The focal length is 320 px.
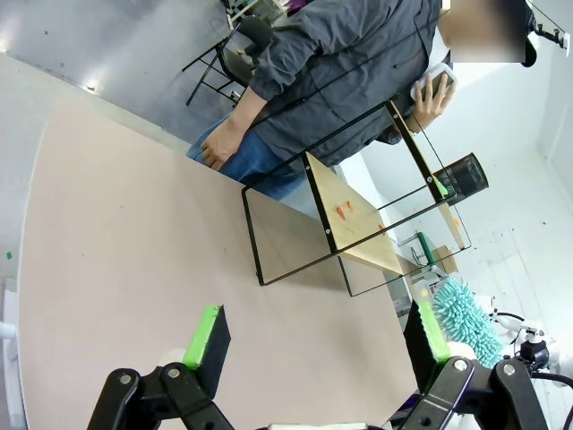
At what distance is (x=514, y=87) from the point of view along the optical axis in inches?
76.79

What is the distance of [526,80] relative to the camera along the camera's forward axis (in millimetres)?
1872

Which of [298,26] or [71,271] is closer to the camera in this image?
[71,271]

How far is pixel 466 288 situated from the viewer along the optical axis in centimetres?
63.1

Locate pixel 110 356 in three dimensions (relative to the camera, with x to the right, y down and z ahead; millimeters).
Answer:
(-187, 145, 287)

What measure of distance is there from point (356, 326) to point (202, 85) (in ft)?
6.600

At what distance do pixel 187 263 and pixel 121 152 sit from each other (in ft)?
0.630

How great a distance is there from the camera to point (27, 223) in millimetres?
267

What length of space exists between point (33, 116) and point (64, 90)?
0.248 metres

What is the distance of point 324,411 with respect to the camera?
0.539 m

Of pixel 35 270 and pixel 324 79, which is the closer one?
pixel 35 270

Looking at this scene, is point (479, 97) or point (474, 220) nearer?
point (479, 97)

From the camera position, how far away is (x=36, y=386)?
20.1cm

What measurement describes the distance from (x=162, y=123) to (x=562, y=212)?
140.72 inches

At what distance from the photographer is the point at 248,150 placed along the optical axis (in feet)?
2.433

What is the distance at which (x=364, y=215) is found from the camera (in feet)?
2.366

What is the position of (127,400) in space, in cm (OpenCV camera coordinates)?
(-4.8, 5.4, 7.8)

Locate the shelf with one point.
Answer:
(359,225)
